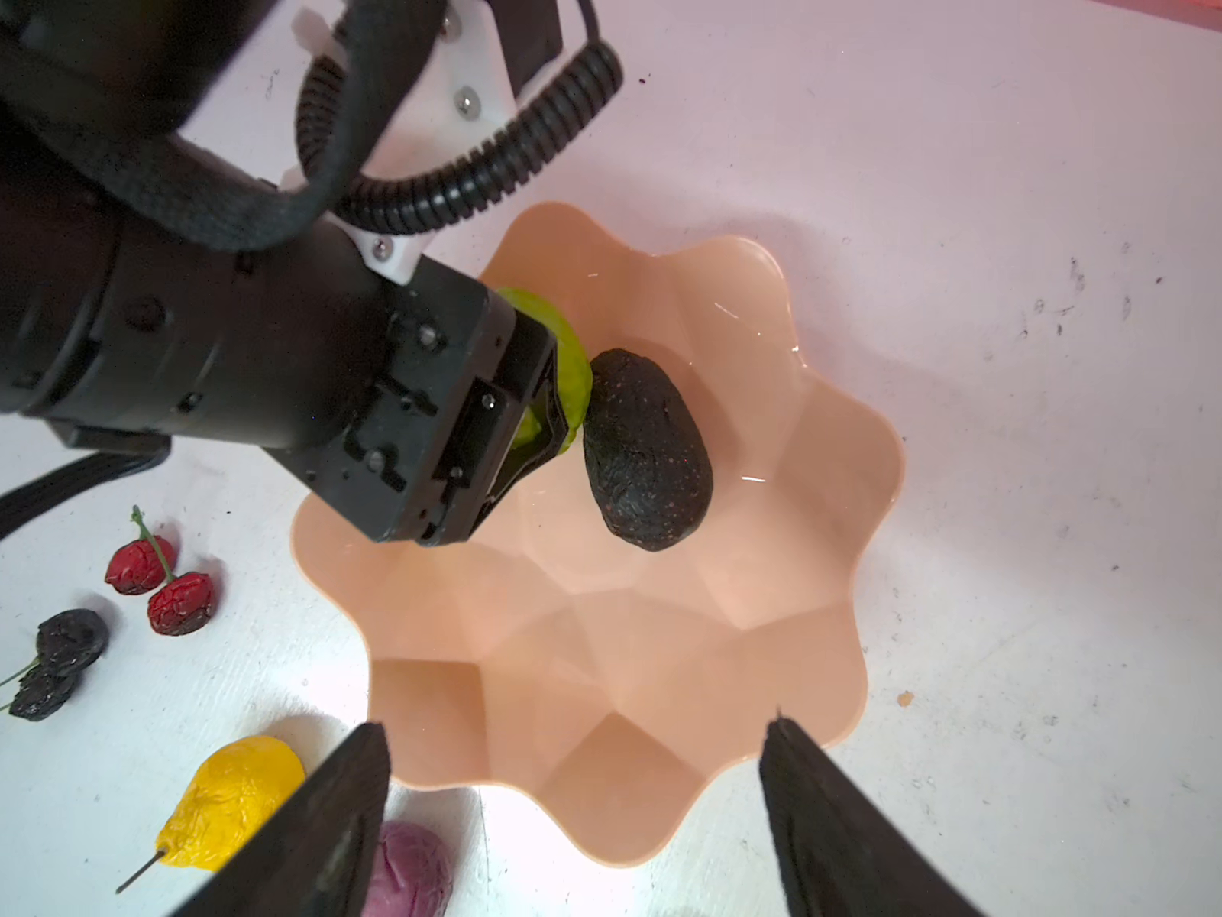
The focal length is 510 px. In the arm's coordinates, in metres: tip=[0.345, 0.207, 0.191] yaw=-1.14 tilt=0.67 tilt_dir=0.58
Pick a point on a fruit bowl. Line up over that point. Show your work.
Fruit bowl: pixel (586, 670)
Going straight down, the gripper lands at: (612, 634)
Error right in the image ≈ -0.012 m
Error up in the image ≈ -0.015 m
Image right, in the arm's axes = (cos(yaw), sin(yaw)) = (cos(-1.14), sin(-1.14)) = (0.418, -0.909)
Image up, in the arm's axes = (-sin(yaw), cos(yaw)) = (0.909, 0.418)
Move = error right * image right + error up * image up = -0.012 * (0.418, -0.909) + (-0.015) * (0.909, 0.418) = (-0.019, 0.005) m
Goal = tip + move = (0.345, 0.207) + (-0.019, 0.005) = (0.326, 0.212) m
Distance to move = sqrt((-0.019)^2 + 0.005^2) = 0.01965 m
Lined up before moving (within 0.02 m)? 0.01965 < 0.02, so yes
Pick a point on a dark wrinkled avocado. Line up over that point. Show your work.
Dark wrinkled avocado: pixel (648, 463)
Going straight down, the gripper lands at: (612, 634)
Error right in the image ≈ 0.018 m
Error up in the image ≈ 0.071 m
Image right, in the arm's axes = (cos(yaw), sin(yaw)) = (cos(-1.14), sin(-1.14)) = (0.418, -0.909)
Image up, in the arm's axes = (-sin(yaw), cos(yaw)) = (0.909, 0.418)
Move = error right * image right + error up * image up = 0.018 * (0.418, -0.909) + 0.071 * (0.909, 0.418) = (0.072, 0.013) m
Goal = tip + move = (0.345, 0.207) + (0.072, 0.013) = (0.417, 0.220) m
Distance to move = sqrt(0.072^2 + 0.013^2) = 0.073 m
Lined up before moving (within 0.02 m)? 0.073 >= 0.02, so no
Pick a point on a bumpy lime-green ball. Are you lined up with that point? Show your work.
Bumpy lime-green ball: pixel (571, 361)
Going straight down, the gripper lands at: (612, 634)
Error right in the image ≈ -0.013 m
Error up in the image ≈ 0.113 m
Image right, in the arm's axes = (cos(yaw), sin(yaw)) = (cos(-1.14), sin(-1.14)) = (0.418, -0.909)
Image up, in the arm's axes = (-sin(yaw), cos(yaw)) = (0.909, 0.418)
Move = error right * image right + error up * image up = -0.013 * (0.418, -0.909) + 0.113 * (0.909, 0.418) = (0.097, 0.059) m
Goal = tip + move = (0.345, 0.207) + (0.097, 0.059) = (0.442, 0.266) m
Distance to move = sqrt(0.097^2 + 0.059^2) = 0.114 m
Lined up (within 0.02 m)? 0.114 >= 0.02, so no
